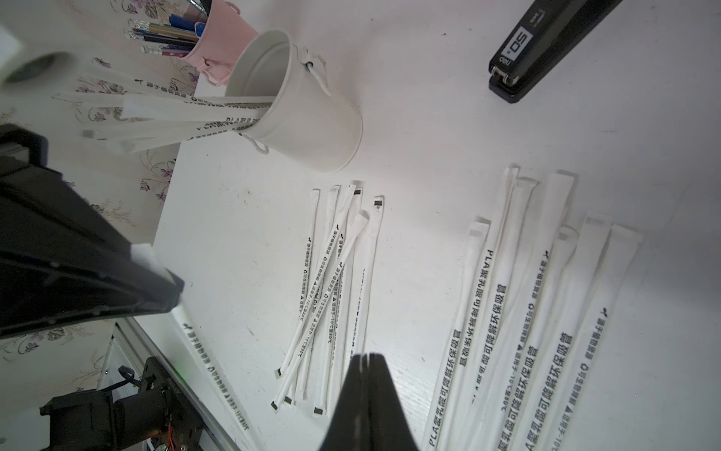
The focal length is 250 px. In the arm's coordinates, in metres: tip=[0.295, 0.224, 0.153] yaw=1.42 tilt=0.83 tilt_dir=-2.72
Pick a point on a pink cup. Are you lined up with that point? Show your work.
Pink cup: at (229, 33)
Going straight down, the gripper lands at: (451, 319)
Gap right in the picture ≈ -0.239 m
Gap up in the picture ≈ 0.323 m
Picture right, in the arm's axes = (cos(yaw), sin(yaw)) = (cos(1.42), sin(1.42)) = (0.150, 0.989)
Picture up, in the arm's axes = (-sin(yaw), cos(yaw)) = (-0.989, 0.150)
Move = gap right * picture right + gap up * picture up = -0.239 * (0.150, 0.989) + 0.323 * (-0.989, 0.150) = (-0.355, -0.188) m
New position = tip + move = (0.295, 0.224) + (-0.355, -0.188) = (-0.060, 0.036) m
Length of the move = sqrt((-0.355)^2 + (-0.188)^2) = 0.402 m
Lined up (within 0.02 m)? 0.402 >= 0.02, so no
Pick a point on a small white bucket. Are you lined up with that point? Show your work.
Small white bucket: at (311, 124)
Going straight down, the gripper lands at: (451, 319)
Gap right in the picture ≈ -0.101 m
Gap up in the picture ≈ 0.166 m
Picture right, in the arm's axes = (cos(yaw), sin(yaw)) = (cos(1.42), sin(1.42)) = (0.150, 0.989)
Picture up, in the arm's axes = (-sin(yaw), cos(yaw)) = (-0.989, 0.150)
Move = gap right * picture right + gap up * picture up = -0.101 * (0.150, 0.989) + 0.166 * (-0.989, 0.150) = (-0.179, -0.075) m
New position = tip + move = (0.295, 0.224) + (-0.179, -0.075) = (0.116, 0.149) m
Length of the move = sqrt((-0.179)^2 + (-0.075)^2) = 0.194 m
Lined up (within 0.02 m)? 0.194 >= 0.02, so no
